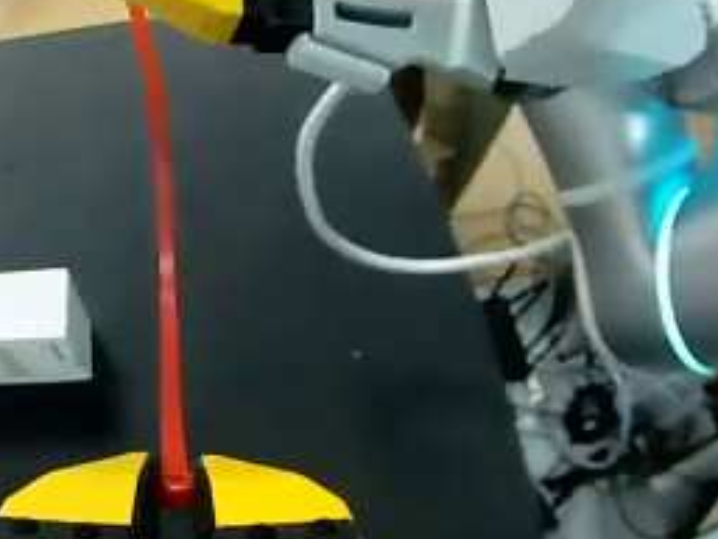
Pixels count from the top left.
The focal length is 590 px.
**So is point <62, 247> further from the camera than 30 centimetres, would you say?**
Yes

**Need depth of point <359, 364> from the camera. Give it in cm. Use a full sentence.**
Point <359, 364> is at a depth of 57.0 centimetres.

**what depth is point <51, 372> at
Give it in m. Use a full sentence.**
Relative to the camera, point <51, 372> sits at a depth of 0.469 metres.

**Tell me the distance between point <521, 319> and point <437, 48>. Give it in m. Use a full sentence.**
The estimated distance from point <437, 48> to point <521, 319> is 1.305 metres.

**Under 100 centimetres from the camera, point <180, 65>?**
Yes

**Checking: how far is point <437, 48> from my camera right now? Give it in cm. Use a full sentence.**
From where the picture was taken, point <437, 48> is about 17.6 centimetres away.

